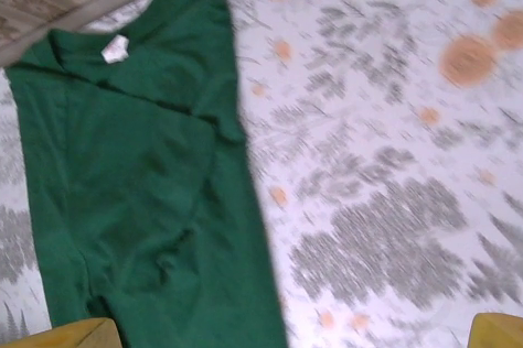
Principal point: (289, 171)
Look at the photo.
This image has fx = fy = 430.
Prompt: vector from the fingertips to the small white label, camera axes (x right, y down, z forward), in mm?
Response: (-178, -165, 344)

